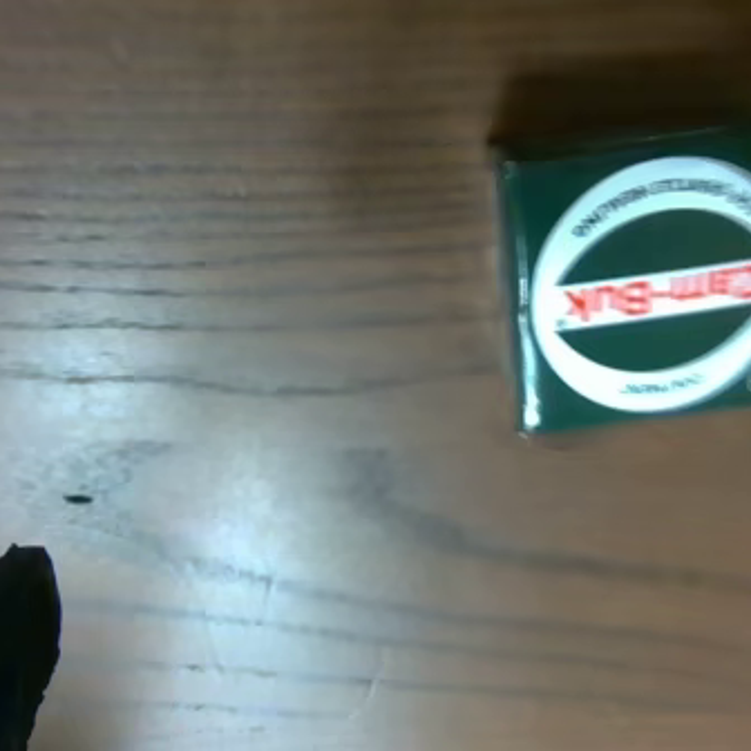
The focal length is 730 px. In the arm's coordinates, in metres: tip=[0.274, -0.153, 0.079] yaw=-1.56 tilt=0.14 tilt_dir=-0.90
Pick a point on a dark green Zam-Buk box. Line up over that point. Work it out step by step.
Dark green Zam-Buk box: at (651, 217)
Spot straight below the gripper: (373, 360)
Gap right in the image ~ 0.054 m
Gap up in the image ~ 0.040 m
Image right, in the arm's axes = (cos(yaw), sin(yaw)) = (cos(-1.56), sin(-1.56)) = (0.011, -1.000)
Image up, in the arm's axes = (-sin(yaw), cos(yaw)) = (1.000, 0.011)
Move = gap right * image right + gap up * image up = 0.054 * (0.011, -1.000) + 0.040 * (1.000, 0.011) = (0.041, -0.054) m
Goal = tip + move = (0.274, -0.153) + (0.041, -0.054) = (0.315, -0.207) m
Length of the move = sqrt(0.041**2 + (-0.054)**2) = 0.068 m
Lined up already (within 0.02 m)? 0.068 >= 0.02, so no
